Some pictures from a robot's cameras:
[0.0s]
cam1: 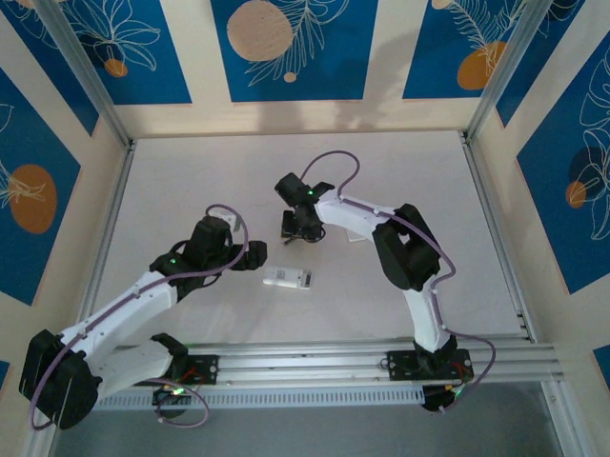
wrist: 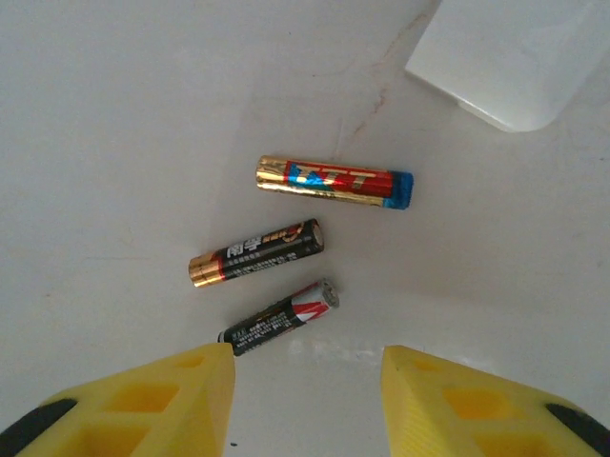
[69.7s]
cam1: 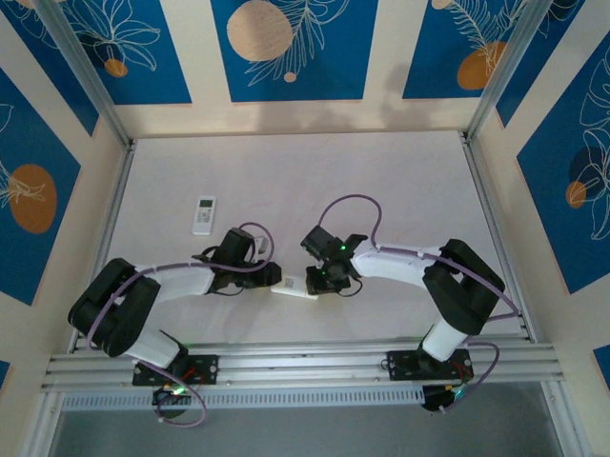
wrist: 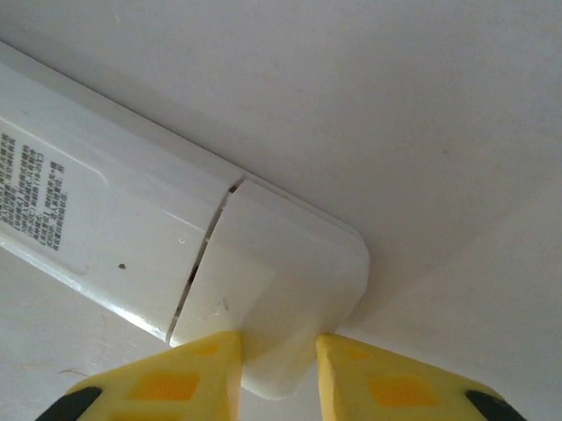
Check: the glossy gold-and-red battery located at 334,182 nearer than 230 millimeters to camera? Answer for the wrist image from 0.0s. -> yes
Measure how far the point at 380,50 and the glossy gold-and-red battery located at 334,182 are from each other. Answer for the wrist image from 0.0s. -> ~36 millimeters
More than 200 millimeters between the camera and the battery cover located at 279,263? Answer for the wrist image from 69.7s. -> no
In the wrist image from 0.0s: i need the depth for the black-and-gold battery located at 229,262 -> It's roughly 113 millimeters from the lens.
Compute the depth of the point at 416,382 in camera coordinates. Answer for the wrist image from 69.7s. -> 68 millimeters.
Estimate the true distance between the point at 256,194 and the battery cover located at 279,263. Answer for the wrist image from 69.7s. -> It comes to 16 millimeters.
